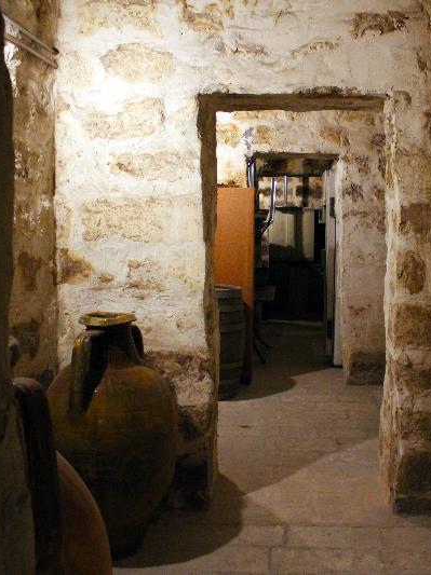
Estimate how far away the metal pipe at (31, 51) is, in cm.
209.2
